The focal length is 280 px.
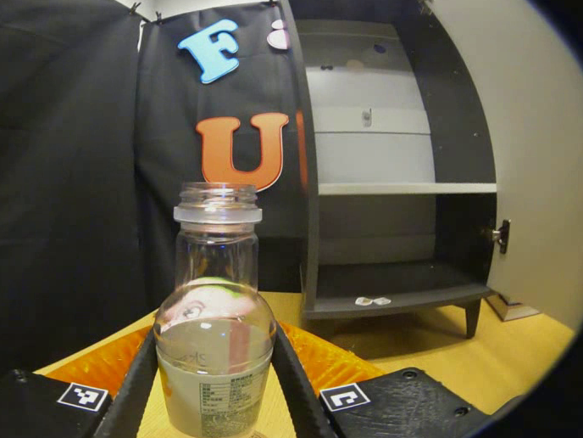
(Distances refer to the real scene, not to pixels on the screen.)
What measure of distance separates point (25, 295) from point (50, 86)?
29.33 inches

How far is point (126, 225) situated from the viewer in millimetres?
773

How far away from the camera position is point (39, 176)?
506 mm

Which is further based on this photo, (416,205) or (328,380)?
(416,205)

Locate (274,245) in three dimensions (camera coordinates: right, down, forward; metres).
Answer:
(-0.048, 0.092, 0.818)

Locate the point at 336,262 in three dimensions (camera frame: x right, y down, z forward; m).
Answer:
(0.113, 0.118, 0.645)

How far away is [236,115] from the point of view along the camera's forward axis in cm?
82.8

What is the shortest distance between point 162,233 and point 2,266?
1.830 feet

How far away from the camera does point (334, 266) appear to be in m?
0.630

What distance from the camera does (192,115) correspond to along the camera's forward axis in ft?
2.754

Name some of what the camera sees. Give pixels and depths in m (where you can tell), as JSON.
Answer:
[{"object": "cabinet", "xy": [395, 299], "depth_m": 0.410}, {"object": "clear glass bottle", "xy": [216, 340]}]

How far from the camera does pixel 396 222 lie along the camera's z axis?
63.3 cm

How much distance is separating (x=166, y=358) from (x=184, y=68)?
1.104 metres

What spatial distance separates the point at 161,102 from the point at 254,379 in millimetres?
1015

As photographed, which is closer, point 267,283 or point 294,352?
point 294,352

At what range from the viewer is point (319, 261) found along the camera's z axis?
643 mm

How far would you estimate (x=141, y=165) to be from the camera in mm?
805

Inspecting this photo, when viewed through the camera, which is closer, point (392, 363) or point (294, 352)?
point (294, 352)
